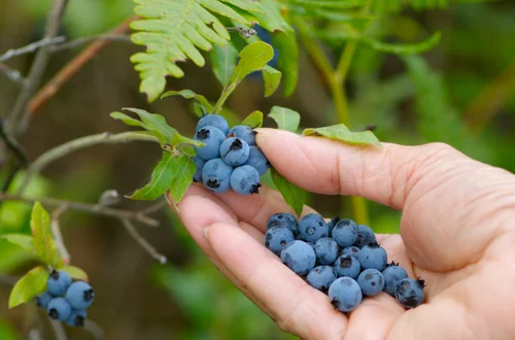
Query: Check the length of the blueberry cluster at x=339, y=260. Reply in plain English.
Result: About 5.5 cm, I think.
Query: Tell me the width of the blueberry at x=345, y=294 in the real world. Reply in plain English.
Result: 1.1 cm, roughly.
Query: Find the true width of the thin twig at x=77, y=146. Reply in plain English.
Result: About 0.3 cm.
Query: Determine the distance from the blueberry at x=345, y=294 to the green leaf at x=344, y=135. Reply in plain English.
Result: Straight line: 4.9 cm.
